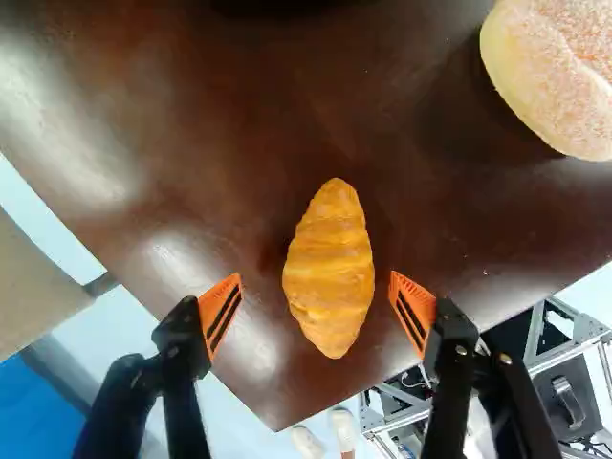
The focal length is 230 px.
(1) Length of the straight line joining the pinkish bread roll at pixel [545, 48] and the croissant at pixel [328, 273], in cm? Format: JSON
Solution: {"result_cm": 16.1}
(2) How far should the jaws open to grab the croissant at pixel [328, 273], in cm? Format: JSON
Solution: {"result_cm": 6.2}
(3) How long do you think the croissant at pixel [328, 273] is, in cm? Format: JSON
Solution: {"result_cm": 11.7}
